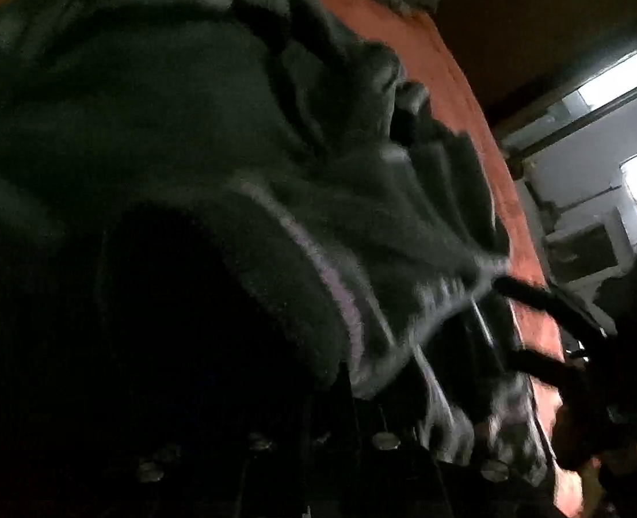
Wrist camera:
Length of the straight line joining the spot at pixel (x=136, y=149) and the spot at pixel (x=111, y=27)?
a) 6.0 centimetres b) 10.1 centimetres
b)

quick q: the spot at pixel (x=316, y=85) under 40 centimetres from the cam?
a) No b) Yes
b)

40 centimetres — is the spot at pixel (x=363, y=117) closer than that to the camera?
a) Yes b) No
a)

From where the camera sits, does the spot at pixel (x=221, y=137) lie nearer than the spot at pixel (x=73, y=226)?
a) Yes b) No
b)

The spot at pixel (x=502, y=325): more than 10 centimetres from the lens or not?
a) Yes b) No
a)

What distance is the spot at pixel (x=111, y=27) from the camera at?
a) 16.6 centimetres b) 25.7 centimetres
a)

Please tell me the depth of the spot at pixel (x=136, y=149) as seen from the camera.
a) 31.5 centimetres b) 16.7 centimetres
b)

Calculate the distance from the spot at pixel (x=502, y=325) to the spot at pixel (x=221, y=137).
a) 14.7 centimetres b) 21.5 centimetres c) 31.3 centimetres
c)

